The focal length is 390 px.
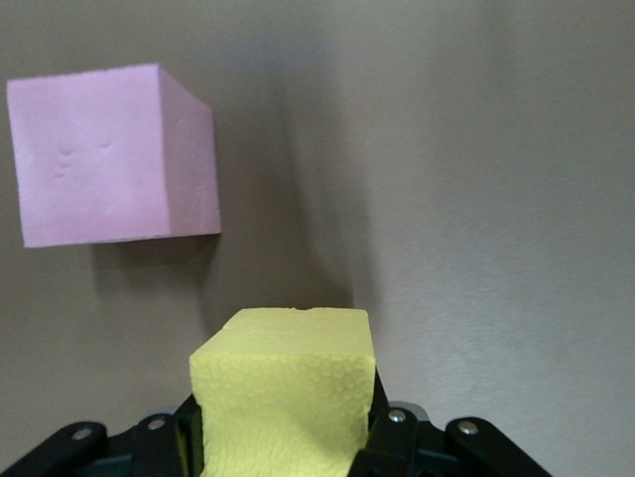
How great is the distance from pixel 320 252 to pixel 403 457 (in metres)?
0.117

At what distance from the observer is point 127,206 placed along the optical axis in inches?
5.65

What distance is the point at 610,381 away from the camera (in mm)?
187

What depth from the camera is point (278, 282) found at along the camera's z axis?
0.651 ft

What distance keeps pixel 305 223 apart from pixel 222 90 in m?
0.080

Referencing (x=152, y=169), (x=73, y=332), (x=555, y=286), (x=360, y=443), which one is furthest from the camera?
(x=73, y=332)

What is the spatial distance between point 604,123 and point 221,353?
201 millimetres

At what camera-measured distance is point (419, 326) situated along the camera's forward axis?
0.636ft

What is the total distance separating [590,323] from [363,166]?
136 mm

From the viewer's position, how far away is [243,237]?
0.199 meters

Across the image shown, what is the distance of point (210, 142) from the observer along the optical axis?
0.193m

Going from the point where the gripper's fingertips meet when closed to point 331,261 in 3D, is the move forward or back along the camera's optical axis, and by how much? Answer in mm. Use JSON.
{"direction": "forward", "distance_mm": 32}

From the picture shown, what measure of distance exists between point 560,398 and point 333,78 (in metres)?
0.196

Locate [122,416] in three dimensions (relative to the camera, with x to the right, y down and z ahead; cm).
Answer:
(-10.9, 9.8, 21.0)

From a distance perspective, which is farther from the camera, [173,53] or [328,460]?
[173,53]

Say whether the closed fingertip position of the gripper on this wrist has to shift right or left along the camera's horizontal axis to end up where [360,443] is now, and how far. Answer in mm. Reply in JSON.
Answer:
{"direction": "right", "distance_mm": 24}

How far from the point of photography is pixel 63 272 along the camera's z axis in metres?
0.209

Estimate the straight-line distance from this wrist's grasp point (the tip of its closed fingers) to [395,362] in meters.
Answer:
0.059

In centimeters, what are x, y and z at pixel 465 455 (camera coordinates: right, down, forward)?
(3.8, 5.5, 9.8)

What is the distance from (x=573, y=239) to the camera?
186 millimetres

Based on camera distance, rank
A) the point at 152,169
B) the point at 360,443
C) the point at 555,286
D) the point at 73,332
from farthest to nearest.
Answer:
1. the point at 73,332
2. the point at 555,286
3. the point at 152,169
4. the point at 360,443

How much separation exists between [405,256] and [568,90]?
112 mm

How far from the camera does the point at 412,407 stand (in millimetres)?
178

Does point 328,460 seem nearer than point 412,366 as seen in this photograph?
Yes

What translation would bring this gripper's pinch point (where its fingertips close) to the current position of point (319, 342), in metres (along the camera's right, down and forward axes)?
(0.011, -0.025, -0.033)

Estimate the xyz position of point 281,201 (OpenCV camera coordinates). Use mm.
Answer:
(-20, -20, 197)

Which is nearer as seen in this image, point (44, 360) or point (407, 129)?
point (407, 129)
